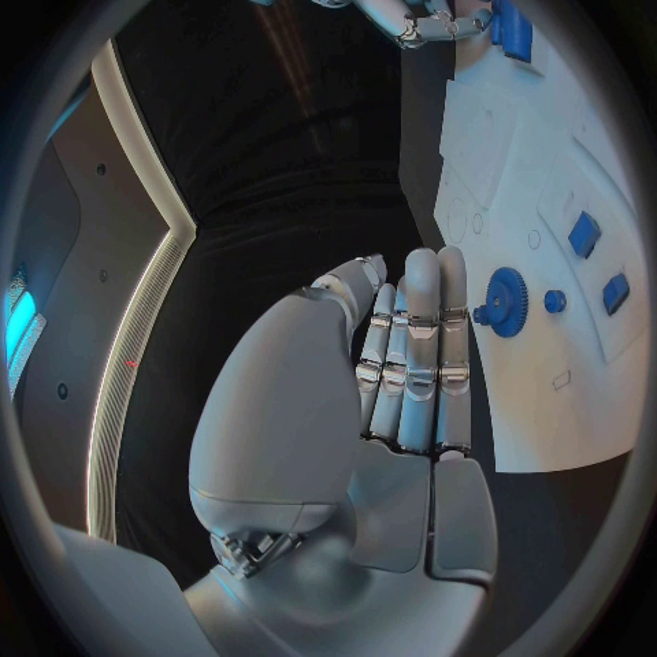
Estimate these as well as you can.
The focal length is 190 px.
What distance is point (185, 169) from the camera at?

Approximately 1136 millimetres

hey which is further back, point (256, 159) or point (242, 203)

Point (242, 203)

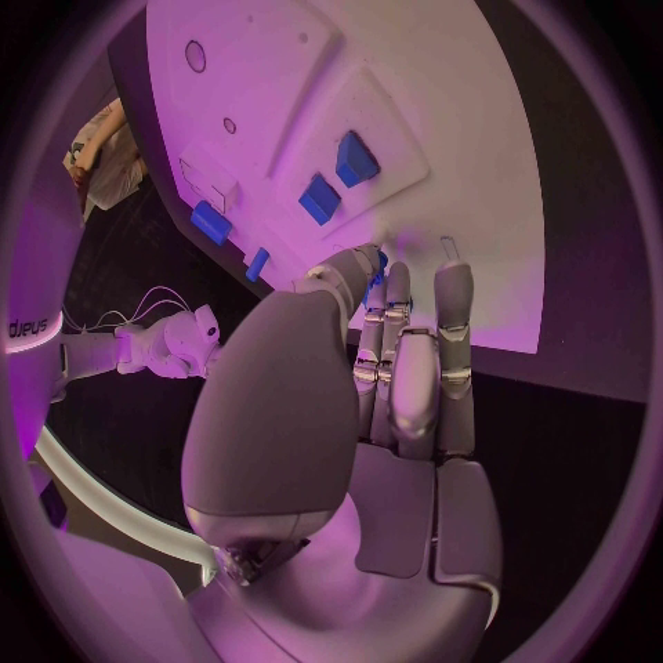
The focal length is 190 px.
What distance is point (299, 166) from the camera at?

Approximately 104 millimetres

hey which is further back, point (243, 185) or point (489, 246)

Point (243, 185)

